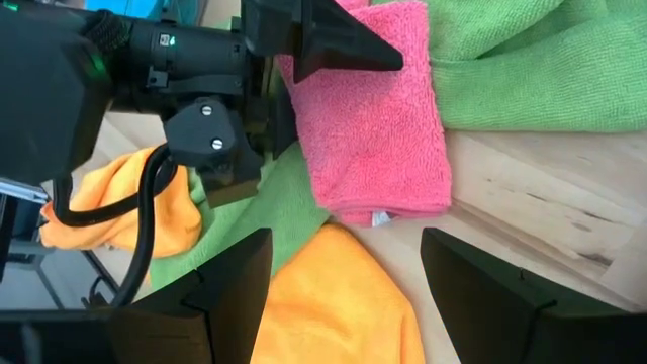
<question>What's the fingertip-to-target distance if the target is the green towel at pixel (540,60)? Report lengths in inches.</question>
<answer>Roughly 7.3 in.</answer>
<question>Forward gap along the approach axis between gripper tips and the pink towel at pixel (369,129)? Report lengths in inches.</question>
<answer>I'd say 5.5 in.</answer>
<question>In end-effector terms, how much left/right and up/down until the tool tip points at the pink towel at pixel (369,129)? Report lengths in inches.</question>
<answer>Move the gripper 1.0 in to the right and 0.4 in up.</answer>
